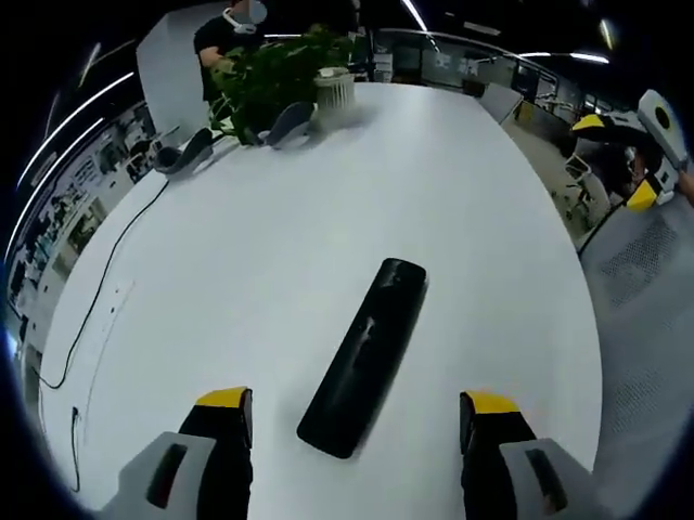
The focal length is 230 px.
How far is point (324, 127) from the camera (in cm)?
41.3
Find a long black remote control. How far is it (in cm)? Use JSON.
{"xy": [367, 355], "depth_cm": 14.0}
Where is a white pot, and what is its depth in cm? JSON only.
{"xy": [334, 92], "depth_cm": 34.2}
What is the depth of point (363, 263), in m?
0.198
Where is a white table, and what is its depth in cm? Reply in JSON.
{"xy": [272, 238], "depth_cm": 22.2}
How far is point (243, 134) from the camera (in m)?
0.360
